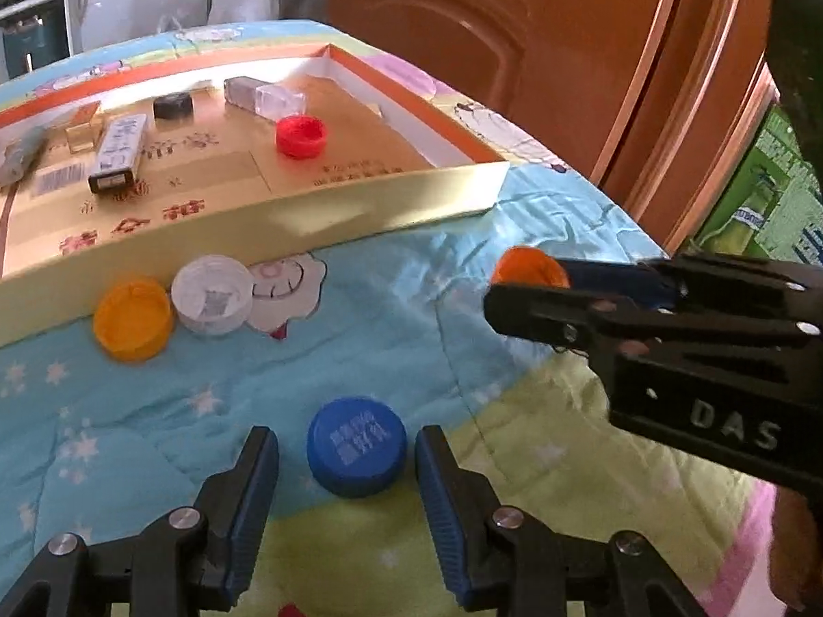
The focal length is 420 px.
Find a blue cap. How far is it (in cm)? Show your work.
Location: (357, 444)
Edge pixels: (306, 448), (408, 448)
Size in the image = 408 - 306 = 102 px
Real size ≈ 3.0 cm
Depth = focal length * real size / size in the image = 420 * 3.0 / 102 = 12.4 cm
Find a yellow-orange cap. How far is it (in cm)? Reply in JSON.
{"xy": [131, 320], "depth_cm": 14.0}
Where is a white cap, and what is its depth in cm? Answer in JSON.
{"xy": [211, 294], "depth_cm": 14.9}
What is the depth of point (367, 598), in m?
0.101
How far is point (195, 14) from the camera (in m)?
1.448
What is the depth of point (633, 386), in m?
0.072
